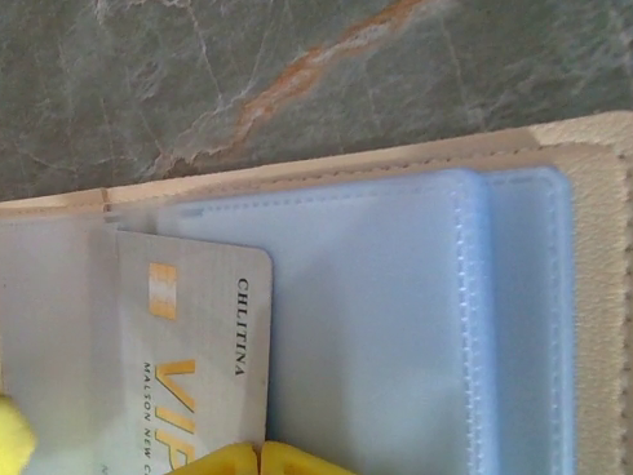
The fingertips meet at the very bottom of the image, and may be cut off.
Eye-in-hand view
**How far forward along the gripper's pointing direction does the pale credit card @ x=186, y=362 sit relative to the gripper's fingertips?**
1.4 cm.

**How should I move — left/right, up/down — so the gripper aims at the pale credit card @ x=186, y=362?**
1.5 cm to the left, then 1.4 cm up.

